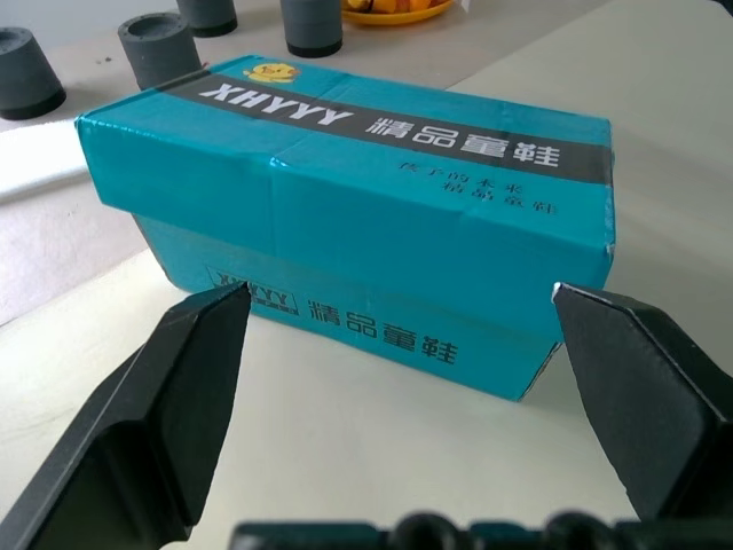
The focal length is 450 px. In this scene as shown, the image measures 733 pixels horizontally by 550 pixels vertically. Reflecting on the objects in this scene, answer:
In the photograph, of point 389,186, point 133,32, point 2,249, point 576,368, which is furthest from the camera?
point 133,32

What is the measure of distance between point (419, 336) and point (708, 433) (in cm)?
11.5

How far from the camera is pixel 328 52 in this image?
14.23 inches

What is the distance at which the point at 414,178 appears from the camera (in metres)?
0.137

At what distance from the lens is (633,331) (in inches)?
2.90

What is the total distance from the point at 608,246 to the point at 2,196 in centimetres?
30.6

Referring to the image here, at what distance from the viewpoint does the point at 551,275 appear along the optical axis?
125mm

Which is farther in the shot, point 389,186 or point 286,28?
point 286,28

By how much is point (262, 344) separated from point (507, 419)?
10.7cm

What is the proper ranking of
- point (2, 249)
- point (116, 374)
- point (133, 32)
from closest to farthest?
point (116, 374) < point (2, 249) < point (133, 32)

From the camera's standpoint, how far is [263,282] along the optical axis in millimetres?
184

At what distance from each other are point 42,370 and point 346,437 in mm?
133

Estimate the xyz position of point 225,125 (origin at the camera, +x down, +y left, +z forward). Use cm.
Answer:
(-5.3, 5.0, 15.7)

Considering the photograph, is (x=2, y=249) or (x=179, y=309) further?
(x=2, y=249)

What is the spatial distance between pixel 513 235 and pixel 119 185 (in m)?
0.141

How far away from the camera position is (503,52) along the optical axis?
37.3cm

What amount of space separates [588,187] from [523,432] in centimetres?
9.6

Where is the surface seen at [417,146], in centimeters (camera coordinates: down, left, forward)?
(-4.5, -1.8, 15.5)

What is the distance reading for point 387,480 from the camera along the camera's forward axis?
164 millimetres

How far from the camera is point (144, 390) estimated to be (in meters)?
0.062

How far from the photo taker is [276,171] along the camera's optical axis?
13.7cm

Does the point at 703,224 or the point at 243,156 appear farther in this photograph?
the point at 703,224

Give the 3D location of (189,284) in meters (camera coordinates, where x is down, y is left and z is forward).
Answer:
(0.004, 0.083, 0.211)
